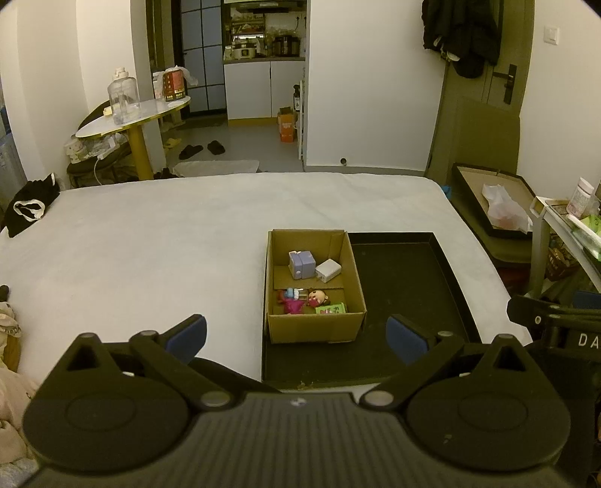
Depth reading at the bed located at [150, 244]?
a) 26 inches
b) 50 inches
a
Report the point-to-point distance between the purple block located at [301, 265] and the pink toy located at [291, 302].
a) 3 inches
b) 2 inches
a
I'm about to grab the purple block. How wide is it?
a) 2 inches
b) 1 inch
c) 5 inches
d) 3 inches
a
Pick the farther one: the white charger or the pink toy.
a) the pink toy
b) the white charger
b
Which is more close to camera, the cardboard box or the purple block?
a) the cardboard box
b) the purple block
a
